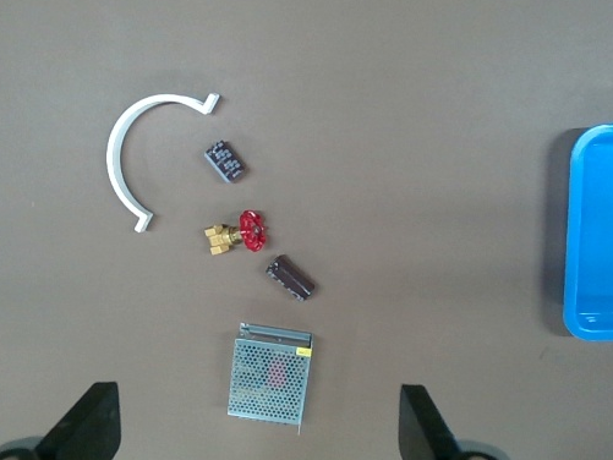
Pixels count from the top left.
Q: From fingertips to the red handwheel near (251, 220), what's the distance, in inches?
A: Estimated at 16.5 inches.
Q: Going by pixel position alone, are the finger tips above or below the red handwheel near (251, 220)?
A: The finger tips appear below the red handwheel near (251, 220) in the picture.
